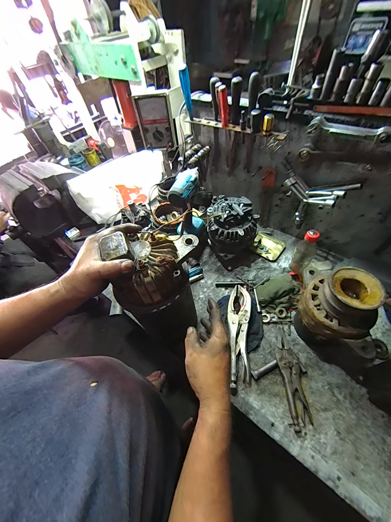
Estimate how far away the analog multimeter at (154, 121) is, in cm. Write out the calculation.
Opposite edges: (149, 94), (162, 149)
Actual span across the view ≈ 19.9 cm
Apparent span = √((162 - 149)² + (149 - 94)²) = 57 px
Focal length ≈ 200 px
Depth = focal length × actual span / apparent span = 200 × 19.9 / 57 = 69.8 cm
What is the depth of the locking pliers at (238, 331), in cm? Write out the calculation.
Opposite edges: (236, 285), (236, 389)
Actual span across the view ≈ 28.3 cm
Apparent span = 389 - 285 = 104 px
Depth = focal length × actual span / apparent span = 200 × 28.3 / 104 = 54.4 cm
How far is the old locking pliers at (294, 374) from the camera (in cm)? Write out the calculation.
Opposite edges: (279, 327), (305, 426)
Actual span across the view ≈ 24.6 cm
Apparent span = √((305 - 279)² + (426 - 327)²) = 102 px
Depth = focal length × actual span / apparent span = 200 × 24.6 / 102 = 48.2 cm
